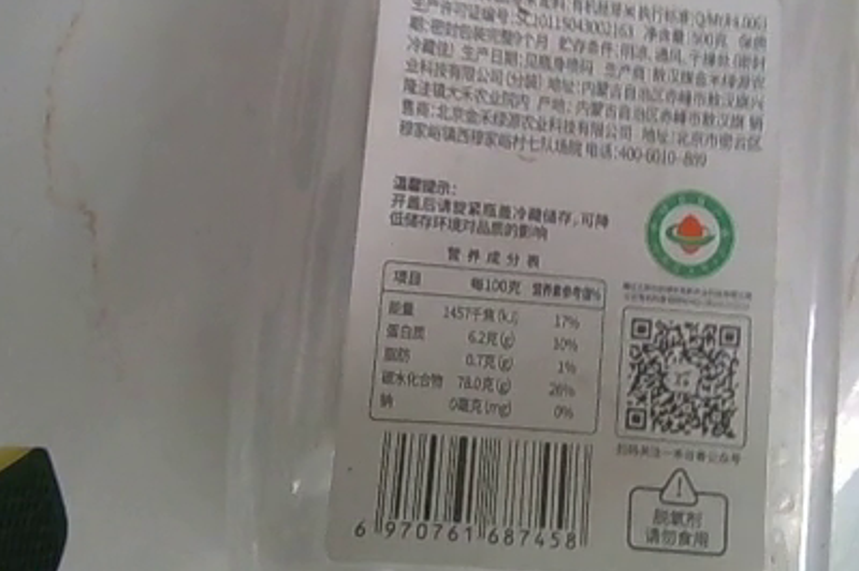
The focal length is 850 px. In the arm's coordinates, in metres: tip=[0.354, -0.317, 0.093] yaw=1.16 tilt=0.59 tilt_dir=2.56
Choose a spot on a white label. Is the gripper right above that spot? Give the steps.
White label: pixel (557, 389)
Spot straight below the gripper: (460, 449)
Error right in the image ≈ 0.014 m
Error up in the image ≈ 0.008 m
Image right, in the arm's axes = (cos(yaw), sin(yaw)) = (cos(1.16), sin(1.16)) = (0.399, 0.917)
Image up, in the arm's axes = (-sin(yaw), cos(yaw)) = (-0.917, 0.399)
Move = error right × image right + error up × image up = 0.014 × (0.399, 0.917) + 0.008 × (-0.917, 0.399) = (-0.002, 0.016) m
Goal = tip + move = (0.354, -0.317) + (-0.002, 0.016) = (0.352, -0.301) m
Distance to move = √((-0.002)² + 0.016²) = 0.016 m
Lined up (within 0.02 m)? 0.016 < 0.02, so yes
